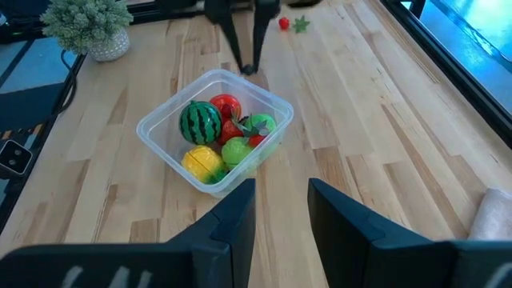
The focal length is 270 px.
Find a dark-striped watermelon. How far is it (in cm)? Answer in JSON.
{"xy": [200, 116], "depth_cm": 37.0}
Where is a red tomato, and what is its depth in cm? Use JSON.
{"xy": [225, 101], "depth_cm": 40.0}
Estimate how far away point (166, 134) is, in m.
0.418
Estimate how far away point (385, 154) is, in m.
0.391
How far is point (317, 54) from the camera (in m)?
0.556
